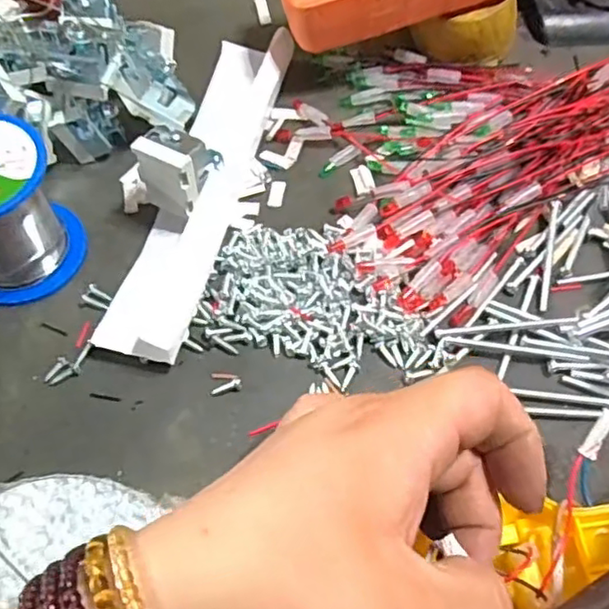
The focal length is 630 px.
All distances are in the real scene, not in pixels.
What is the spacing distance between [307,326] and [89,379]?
0.341ft

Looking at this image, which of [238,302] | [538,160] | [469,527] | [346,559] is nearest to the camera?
[346,559]

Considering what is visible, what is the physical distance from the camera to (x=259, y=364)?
0.947 feet

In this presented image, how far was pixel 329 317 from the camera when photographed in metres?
0.296

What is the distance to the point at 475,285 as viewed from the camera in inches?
11.86

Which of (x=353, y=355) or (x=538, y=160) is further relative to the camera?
(x=538, y=160)

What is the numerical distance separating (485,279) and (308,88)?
0.169 m

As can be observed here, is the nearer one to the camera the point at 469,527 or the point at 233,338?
the point at 469,527

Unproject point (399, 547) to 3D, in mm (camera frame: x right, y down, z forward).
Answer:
(23, 59, 149)

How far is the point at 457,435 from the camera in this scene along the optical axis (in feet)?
0.559

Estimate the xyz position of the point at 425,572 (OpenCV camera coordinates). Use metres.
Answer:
(0.029, 0.065, 0.148)

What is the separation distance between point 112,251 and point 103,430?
0.102 meters

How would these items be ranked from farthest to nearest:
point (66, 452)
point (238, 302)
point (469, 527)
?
point (238, 302)
point (66, 452)
point (469, 527)

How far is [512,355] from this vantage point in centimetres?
28.4

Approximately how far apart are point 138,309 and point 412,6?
216 millimetres

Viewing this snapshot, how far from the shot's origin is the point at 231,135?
0.366 m

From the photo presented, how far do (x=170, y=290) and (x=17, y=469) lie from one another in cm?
10.5

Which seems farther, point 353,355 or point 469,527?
point 353,355

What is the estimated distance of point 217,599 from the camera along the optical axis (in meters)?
0.138

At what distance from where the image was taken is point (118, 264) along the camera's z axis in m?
0.326

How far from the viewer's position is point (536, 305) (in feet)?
0.977

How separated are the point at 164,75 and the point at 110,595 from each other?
0.921 ft

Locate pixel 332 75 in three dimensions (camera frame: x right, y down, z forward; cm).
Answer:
(1.7, -13.8, 39.0)
